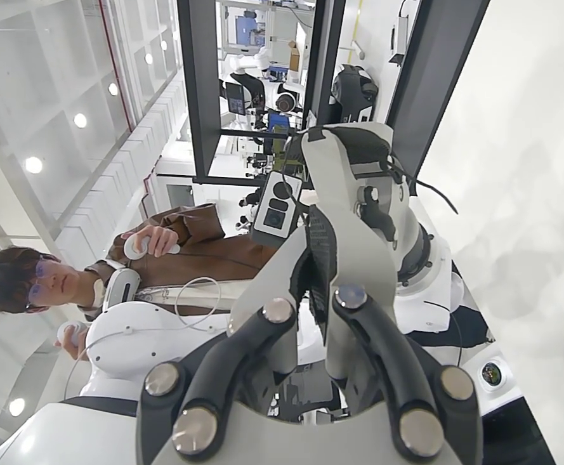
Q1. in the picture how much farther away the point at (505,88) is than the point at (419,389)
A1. 9.4 in

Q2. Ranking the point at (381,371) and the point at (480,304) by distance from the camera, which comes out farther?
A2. the point at (480,304)

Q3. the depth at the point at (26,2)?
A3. 112.3 in

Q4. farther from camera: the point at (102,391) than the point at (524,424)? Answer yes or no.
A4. no

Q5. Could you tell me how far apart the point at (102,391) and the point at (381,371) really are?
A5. 18.9 in

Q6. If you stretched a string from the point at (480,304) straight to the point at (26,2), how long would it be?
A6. 171.7 in

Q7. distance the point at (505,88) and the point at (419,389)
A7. 15.1 in

